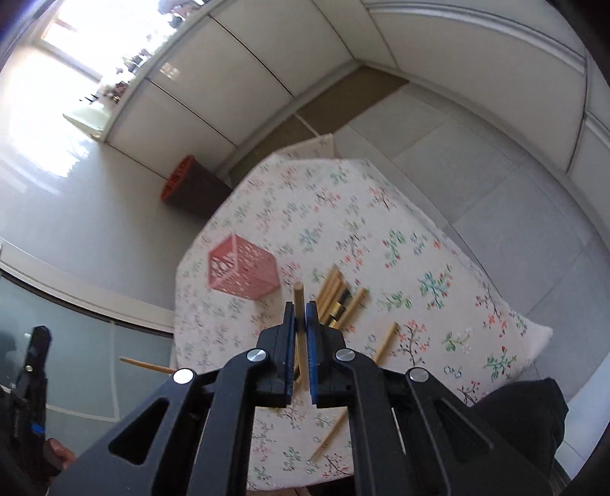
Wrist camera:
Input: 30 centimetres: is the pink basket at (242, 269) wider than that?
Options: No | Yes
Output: No
